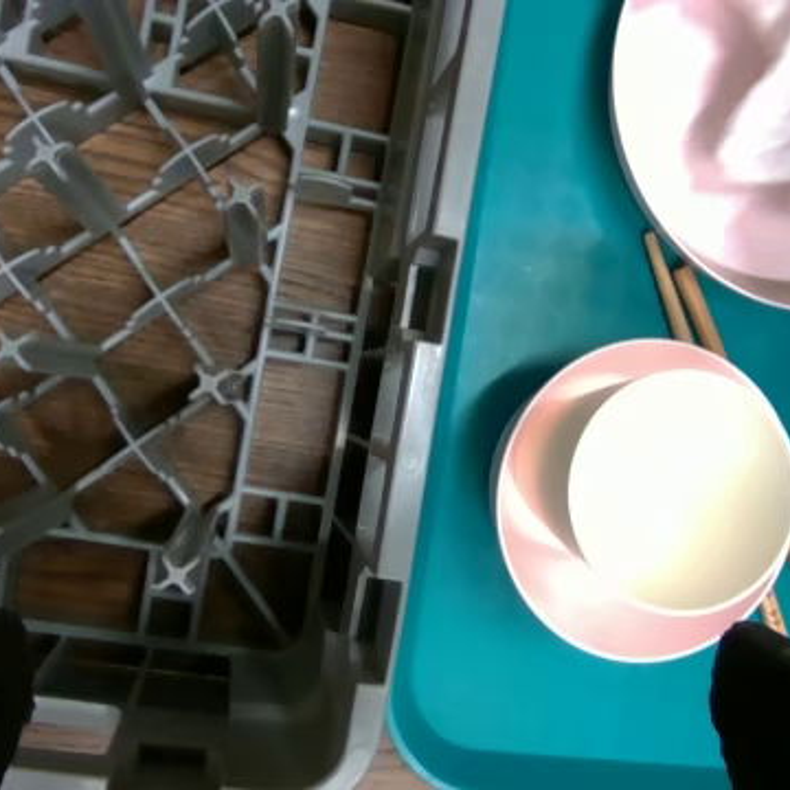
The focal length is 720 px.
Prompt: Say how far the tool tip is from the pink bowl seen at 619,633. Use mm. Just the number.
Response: 209

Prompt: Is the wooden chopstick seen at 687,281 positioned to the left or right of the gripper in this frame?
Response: right

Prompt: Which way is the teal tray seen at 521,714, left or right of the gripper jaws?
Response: right

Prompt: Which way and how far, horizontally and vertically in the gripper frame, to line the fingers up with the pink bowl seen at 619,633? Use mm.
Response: right by 94, down by 129

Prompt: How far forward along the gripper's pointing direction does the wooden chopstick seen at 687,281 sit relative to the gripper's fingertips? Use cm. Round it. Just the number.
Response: 23

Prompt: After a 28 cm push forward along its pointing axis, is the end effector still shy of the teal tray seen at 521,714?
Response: No.

